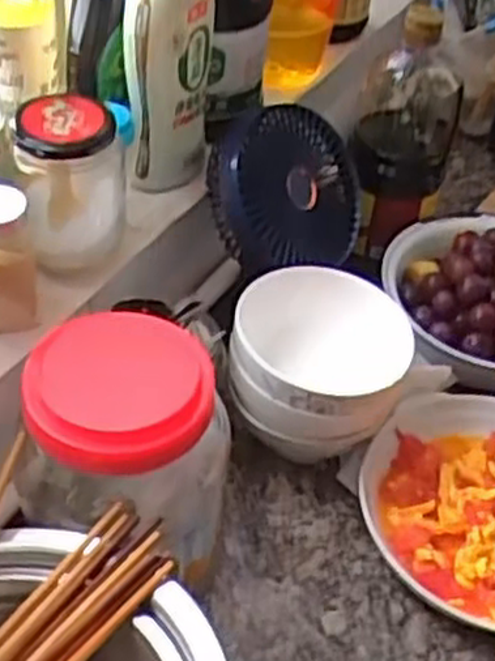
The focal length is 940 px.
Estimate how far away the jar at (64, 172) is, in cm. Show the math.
Edges: (74, 94), (61, 274)
True span ≈ 13.2 cm
Apparent span = sqrt((74 - 61)^2 + (274 - 94)^2) = 180 px
Depth = focal length * true span / apparent span = 940 * 13.2 / 180 = 68.9 cm
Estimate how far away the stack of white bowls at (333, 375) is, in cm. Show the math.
Edges: (316, 265), (316, 462)
True span ≈ 15.8 cm
Apparent span = 462 - 265 = 197 px
Depth = focal length * true span / apparent span = 940 * 15.8 / 197 = 75.4 cm
